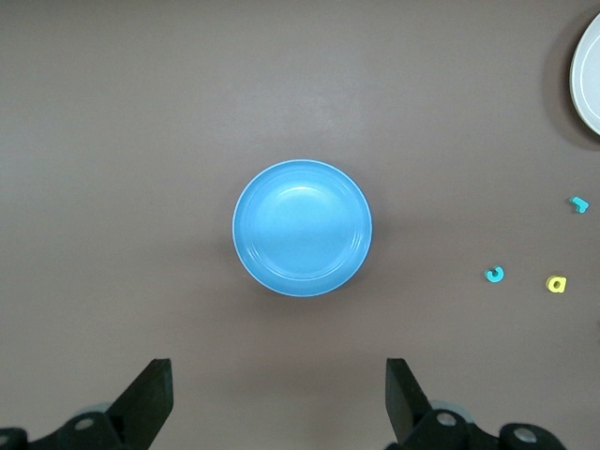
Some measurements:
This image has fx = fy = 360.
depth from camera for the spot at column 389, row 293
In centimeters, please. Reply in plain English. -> About 55.1 centimetres.
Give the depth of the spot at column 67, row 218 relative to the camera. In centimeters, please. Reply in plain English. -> I'd say 53.3 centimetres.
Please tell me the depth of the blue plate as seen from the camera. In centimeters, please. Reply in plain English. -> 52.7 centimetres from the camera.
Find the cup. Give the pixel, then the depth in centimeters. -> I can't see the cup here.
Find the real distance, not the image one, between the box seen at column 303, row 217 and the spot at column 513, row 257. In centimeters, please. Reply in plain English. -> I can't tell, because I don't see any box.
